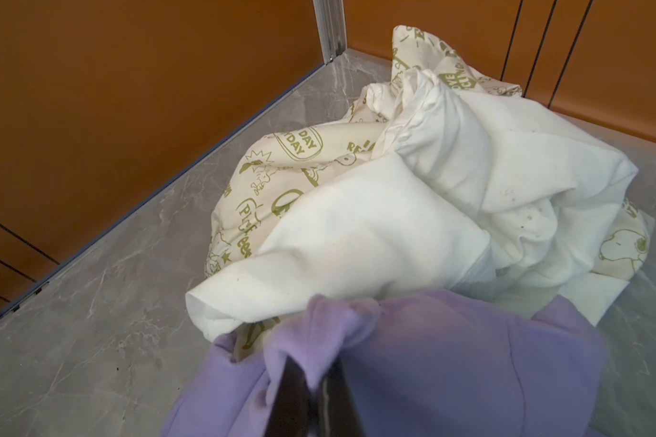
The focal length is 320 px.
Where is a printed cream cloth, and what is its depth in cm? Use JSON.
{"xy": [453, 190], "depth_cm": 21.4}
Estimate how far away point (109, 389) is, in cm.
32.3
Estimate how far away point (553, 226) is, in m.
0.213
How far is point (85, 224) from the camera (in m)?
0.499
